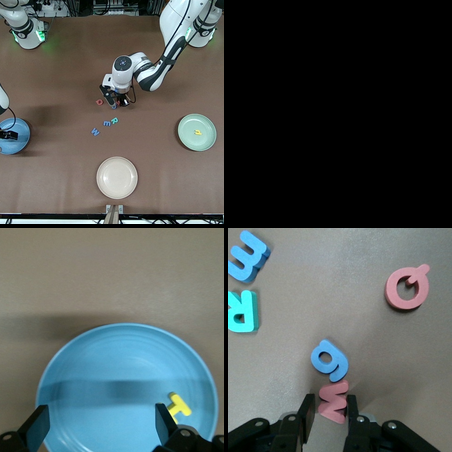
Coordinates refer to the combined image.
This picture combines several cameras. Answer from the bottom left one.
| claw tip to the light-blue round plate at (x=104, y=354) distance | 63 mm. |
